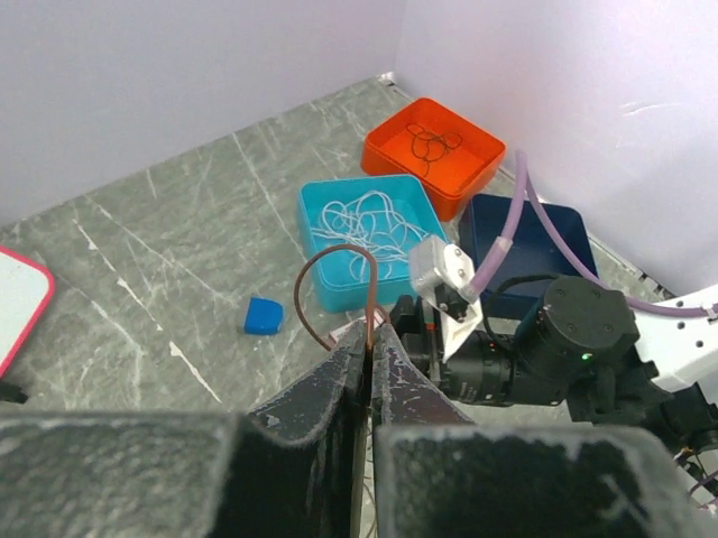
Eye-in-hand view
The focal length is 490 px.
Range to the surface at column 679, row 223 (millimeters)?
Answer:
Looks like 716 mm.
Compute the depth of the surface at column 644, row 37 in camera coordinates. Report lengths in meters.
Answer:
That's 0.629 m.
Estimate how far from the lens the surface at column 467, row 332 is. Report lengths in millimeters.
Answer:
Maybe 331 mm.
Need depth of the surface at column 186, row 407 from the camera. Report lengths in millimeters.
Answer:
It's 548 mm away.
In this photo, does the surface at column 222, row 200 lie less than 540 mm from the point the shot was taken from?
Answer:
No.
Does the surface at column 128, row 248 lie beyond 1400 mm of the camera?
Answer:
No.
